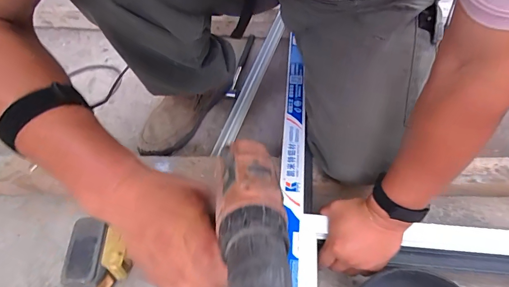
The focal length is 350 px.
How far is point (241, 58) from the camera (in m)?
0.858
